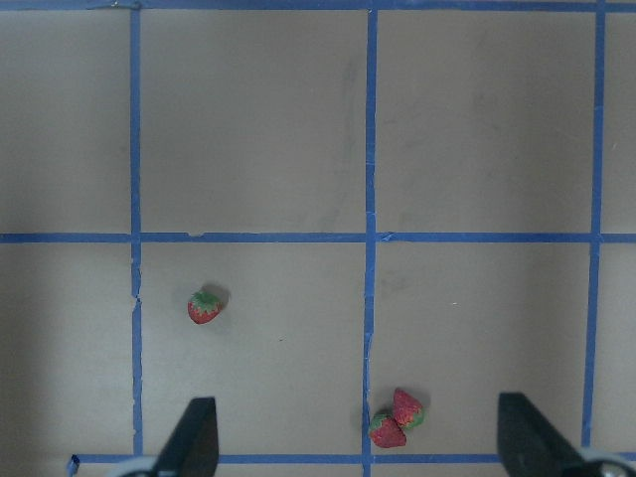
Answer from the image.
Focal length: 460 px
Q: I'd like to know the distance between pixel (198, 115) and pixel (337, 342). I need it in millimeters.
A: 277 millimeters
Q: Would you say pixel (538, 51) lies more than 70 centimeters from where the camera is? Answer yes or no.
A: no
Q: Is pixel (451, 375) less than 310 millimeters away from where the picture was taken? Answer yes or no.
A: no
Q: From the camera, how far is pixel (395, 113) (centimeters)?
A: 47.6 centimeters
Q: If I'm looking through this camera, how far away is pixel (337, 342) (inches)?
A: 19.2 inches
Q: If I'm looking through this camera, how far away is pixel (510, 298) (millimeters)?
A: 487 millimeters
